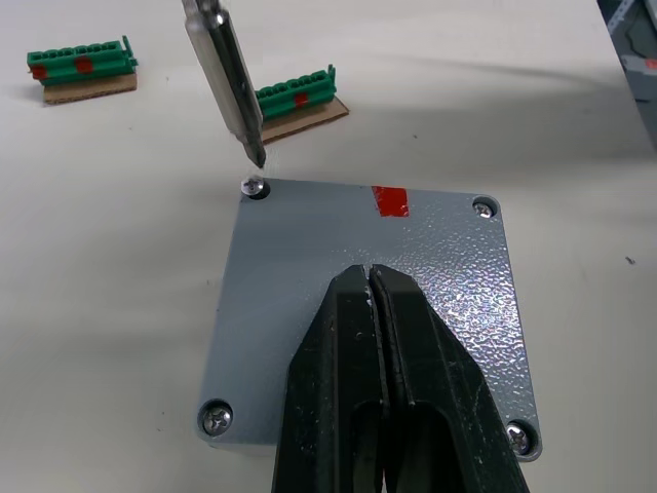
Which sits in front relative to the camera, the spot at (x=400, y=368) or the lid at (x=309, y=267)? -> spot at (x=400, y=368)
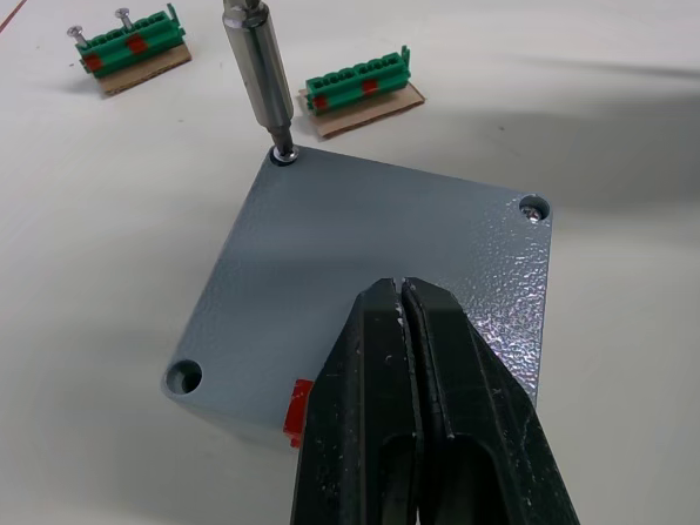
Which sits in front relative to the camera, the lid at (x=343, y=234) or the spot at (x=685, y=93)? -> lid at (x=343, y=234)
